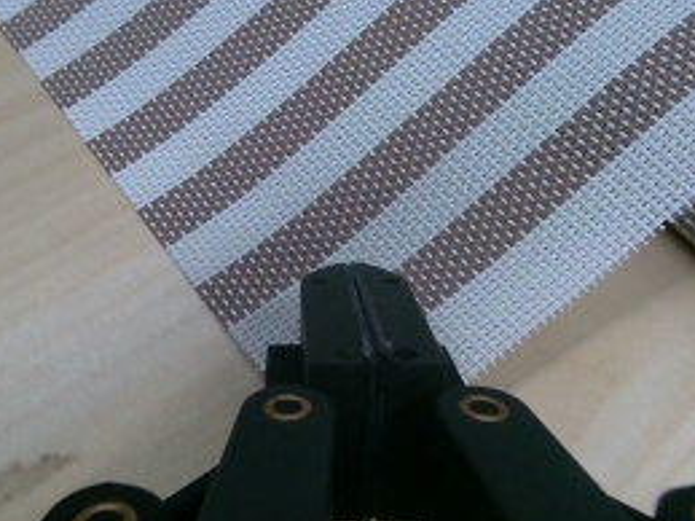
What's the distance from my viewpoint to the surface at (317, 310)?
[A] 30.1 cm [B] 16.0 cm [C] 8.5 cm [D] 4.5 cm
[C]
Tell me if the surface at (210, 280) is farther away than the surface at (452, 431).
[A] No [B] Yes
[B]
how far between the surface at (189, 474) and the surface at (317, 310)
[A] 4.2 cm [B] 2.1 cm
[A]
